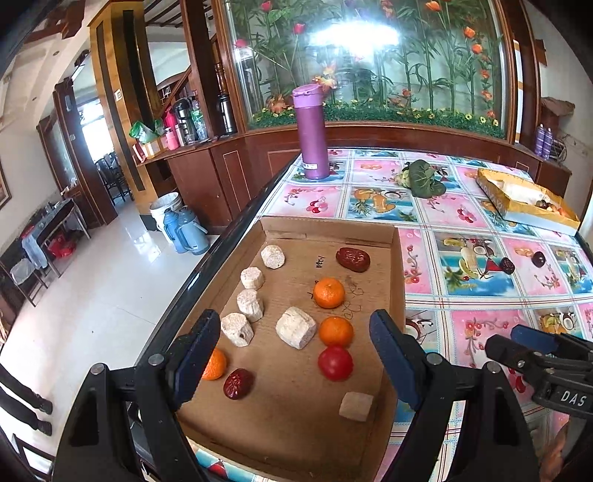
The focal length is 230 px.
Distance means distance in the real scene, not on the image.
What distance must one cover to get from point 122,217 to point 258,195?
129.00 inches

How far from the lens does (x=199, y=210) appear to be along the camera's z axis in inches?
64.81

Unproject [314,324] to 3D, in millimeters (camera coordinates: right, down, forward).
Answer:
(18, 69, 203)

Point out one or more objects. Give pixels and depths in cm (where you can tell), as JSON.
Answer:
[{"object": "purple flask", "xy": [311, 132], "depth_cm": 44.8}, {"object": "shallow cardboard tray", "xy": [397, 282], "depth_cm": 22.7}, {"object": "yellow box", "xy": [526, 202]}, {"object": "red tomato", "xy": [334, 362], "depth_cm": 16.9}]

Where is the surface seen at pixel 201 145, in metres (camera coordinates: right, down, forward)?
(-0.624, -0.694, 1.316)

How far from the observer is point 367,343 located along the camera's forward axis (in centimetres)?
20.2

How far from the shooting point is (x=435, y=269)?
0.858ft

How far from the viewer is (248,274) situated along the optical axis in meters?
0.277

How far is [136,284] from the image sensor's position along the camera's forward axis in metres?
1.465

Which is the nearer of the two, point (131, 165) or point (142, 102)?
point (142, 102)

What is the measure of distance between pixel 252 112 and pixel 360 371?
1.543 m

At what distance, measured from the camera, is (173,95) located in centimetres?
140.2

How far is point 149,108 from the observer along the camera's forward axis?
1435 mm

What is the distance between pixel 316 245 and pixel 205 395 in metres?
0.242

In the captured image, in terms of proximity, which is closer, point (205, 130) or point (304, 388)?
point (304, 388)

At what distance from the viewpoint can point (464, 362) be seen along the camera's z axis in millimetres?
160

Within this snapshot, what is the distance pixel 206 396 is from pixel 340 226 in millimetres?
264

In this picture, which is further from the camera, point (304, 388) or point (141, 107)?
point (141, 107)
